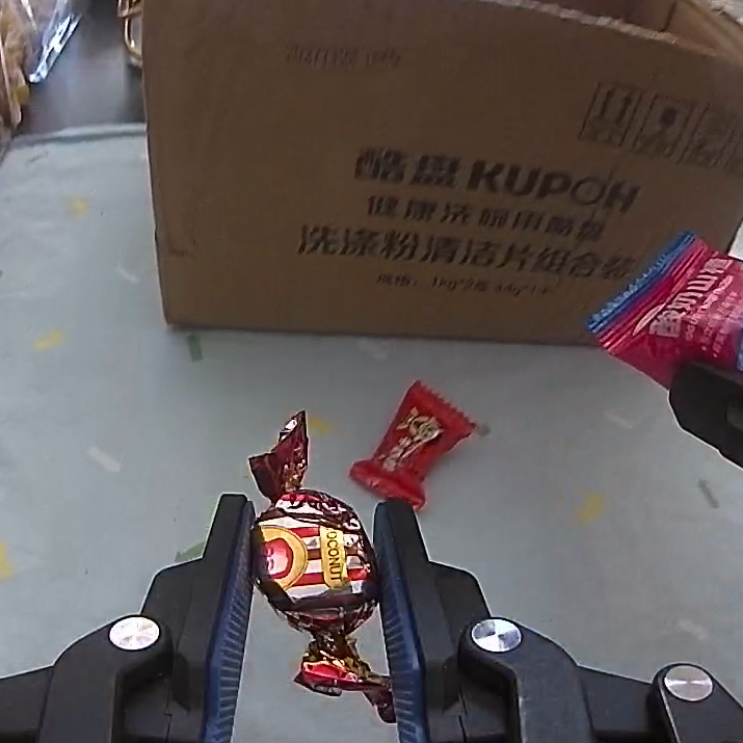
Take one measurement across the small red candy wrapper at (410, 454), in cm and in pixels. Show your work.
Real size ≈ 4.3 cm
Edges: (379, 497), (449, 402)
Size in pixels = √((449 − 379)² + (497 − 402)²) = 118 px
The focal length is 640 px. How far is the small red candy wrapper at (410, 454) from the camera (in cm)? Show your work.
Distance = focal length × real size ÷ size in pixels = 640 × 4.3 ÷ 118 = 23.3 cm
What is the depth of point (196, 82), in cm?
17.3
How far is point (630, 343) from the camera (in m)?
0.147
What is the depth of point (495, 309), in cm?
25.5
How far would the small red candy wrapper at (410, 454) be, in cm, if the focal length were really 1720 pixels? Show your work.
Distance = focal length × real size ÷ size in pixels = 1720 × 4.3 ÷ 118 = 62.7 cm
